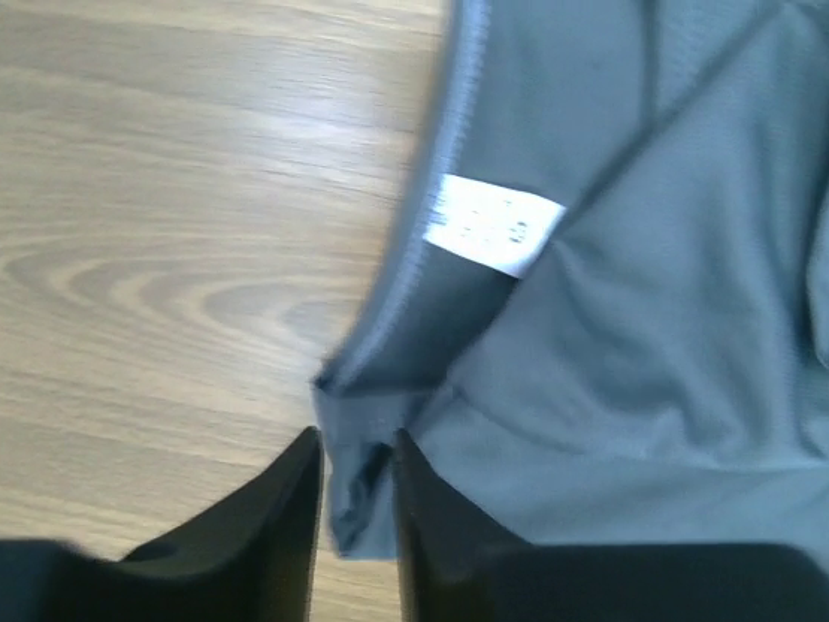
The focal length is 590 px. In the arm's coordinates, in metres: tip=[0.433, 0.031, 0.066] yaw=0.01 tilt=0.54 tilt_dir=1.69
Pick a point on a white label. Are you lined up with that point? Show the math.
White label: pixel (492, 225)
Going straight down, the gripper lands at: (369, 375)
Offset right in the image ≈ 0.036 m
Offset up in the image ≈ 0.049 m
Image right, in the arm's axes = (cos(yaw), sin(yaw)) = (cos(0.01), sin(0.01)) = (1.000, 0.010)
Image up, in the arm's axes = (-sin(yaw), cos(yaw)) = (-0.010, 1.000)
Move = offset right × image right + offset up × image up = 0.036 × (1.000, 0.010) + 0.049 × (-0.010, 1.000) = (0.036, 0.049) m
Goal = tip + move = (0.433, 0.031) + (0.036, 0.049) = (0.469, 0.080) m
Distance to move = √(0.036² + 0.049²) = 0.061 m
Lined up (within 0.02 m)? 0.061 ≥ 0.02, so no
